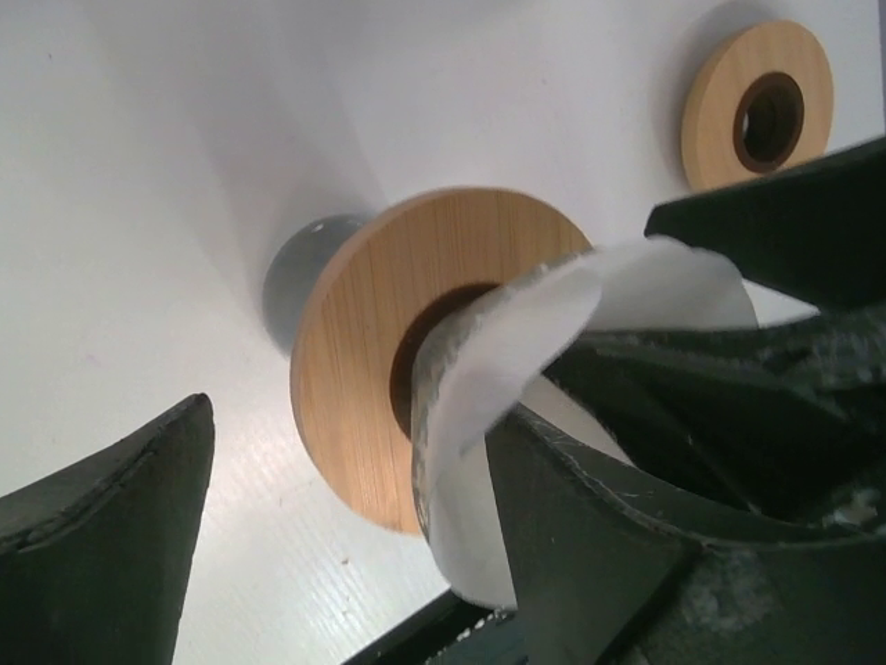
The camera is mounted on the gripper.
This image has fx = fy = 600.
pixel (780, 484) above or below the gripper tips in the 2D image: below
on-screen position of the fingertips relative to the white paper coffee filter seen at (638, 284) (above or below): below
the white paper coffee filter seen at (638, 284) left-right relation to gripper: right
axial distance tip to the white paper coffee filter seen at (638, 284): 2 cm
